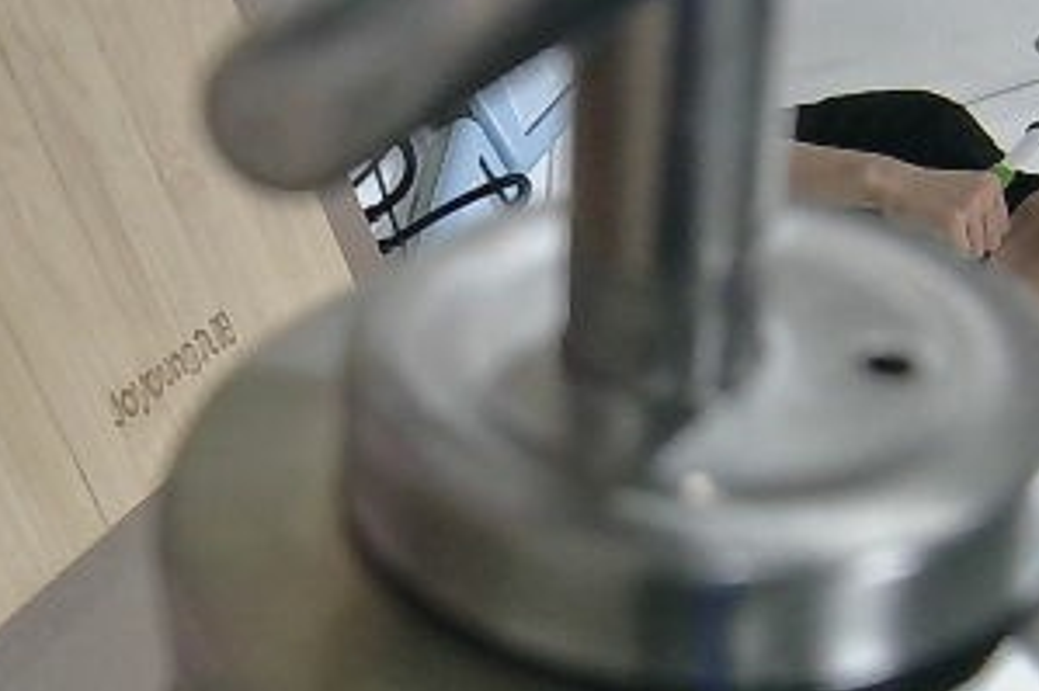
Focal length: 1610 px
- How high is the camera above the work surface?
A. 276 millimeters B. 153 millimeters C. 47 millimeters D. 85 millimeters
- A
